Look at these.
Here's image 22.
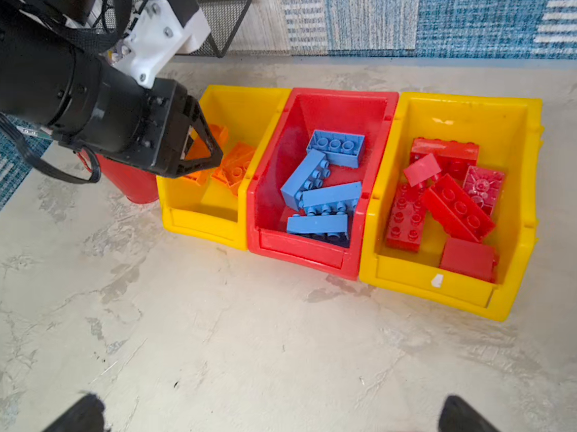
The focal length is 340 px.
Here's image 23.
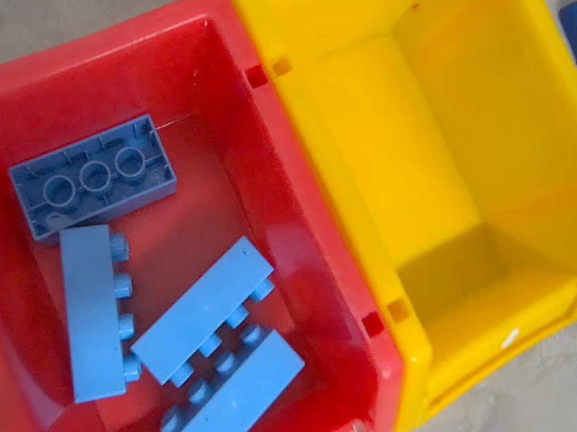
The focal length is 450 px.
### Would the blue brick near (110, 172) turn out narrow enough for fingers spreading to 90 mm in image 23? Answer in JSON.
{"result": true}

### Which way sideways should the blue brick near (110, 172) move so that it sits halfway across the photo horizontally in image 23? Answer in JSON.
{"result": "right"}

